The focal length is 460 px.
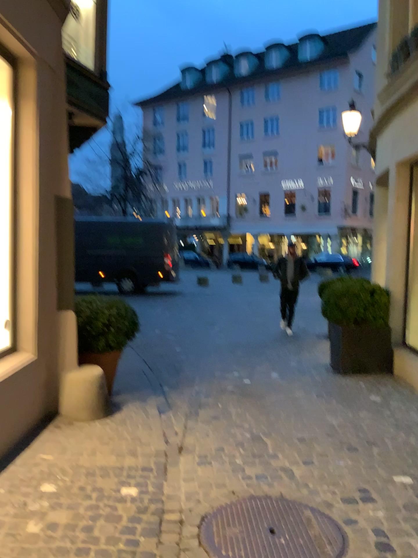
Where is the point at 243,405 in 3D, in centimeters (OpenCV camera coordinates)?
(34, 125, 434)

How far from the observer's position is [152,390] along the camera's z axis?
15.5 ft

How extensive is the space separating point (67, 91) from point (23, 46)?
106 centimetres

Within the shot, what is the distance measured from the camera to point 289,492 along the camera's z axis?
2699mm

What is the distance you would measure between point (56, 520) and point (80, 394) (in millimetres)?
1573

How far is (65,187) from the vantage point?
13.1 feet

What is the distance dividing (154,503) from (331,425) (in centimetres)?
180

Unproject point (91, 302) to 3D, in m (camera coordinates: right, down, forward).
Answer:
(-1.18, 0.30, 4.64)

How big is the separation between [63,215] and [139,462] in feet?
6.95

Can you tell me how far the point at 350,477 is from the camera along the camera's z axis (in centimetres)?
288

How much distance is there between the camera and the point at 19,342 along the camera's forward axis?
3.65 meters

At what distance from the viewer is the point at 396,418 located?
12.9 feet

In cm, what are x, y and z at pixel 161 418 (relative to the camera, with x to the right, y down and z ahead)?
(-41, 126, 398)

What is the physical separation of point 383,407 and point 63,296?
305 centimetres

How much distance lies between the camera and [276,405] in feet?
14.1

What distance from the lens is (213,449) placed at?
333cm

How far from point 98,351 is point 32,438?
43.0 inches

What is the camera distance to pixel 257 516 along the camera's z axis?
243 cm
